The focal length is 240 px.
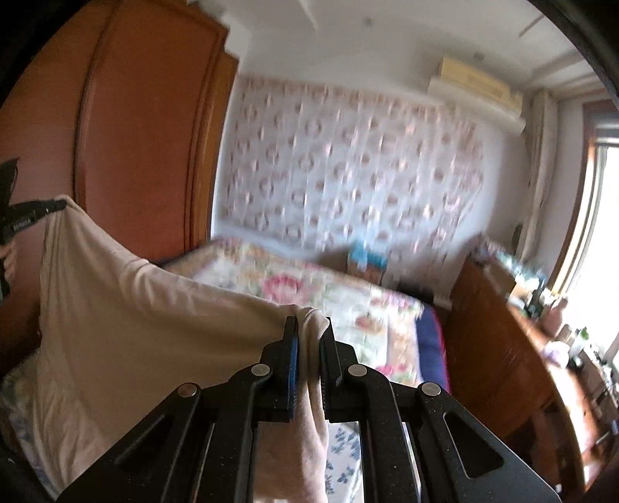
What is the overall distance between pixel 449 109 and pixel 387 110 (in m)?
0.554

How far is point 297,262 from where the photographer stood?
1.458 m

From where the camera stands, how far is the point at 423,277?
6.407 ft

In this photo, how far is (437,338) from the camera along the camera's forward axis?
102.8 cm

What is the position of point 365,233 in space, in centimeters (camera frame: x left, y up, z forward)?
(-48.6, 26.2, 200.7)

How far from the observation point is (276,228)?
219.2 cm

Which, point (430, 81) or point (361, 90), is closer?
point (430, 81)

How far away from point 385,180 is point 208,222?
5.731 ft

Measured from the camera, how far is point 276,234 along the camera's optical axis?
7.253ft

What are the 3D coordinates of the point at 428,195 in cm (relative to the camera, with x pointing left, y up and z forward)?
(-97.8, 55.3, 173.5)

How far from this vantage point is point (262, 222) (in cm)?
221.3

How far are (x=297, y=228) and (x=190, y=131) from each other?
1.294 m

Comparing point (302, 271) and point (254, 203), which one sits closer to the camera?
point (302, 271)

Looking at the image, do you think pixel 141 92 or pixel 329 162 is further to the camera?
pixel 329 162

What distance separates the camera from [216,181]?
2.211 meters

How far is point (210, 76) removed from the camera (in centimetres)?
92.4

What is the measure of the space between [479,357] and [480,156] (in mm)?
1578

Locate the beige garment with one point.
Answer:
(135, 309)
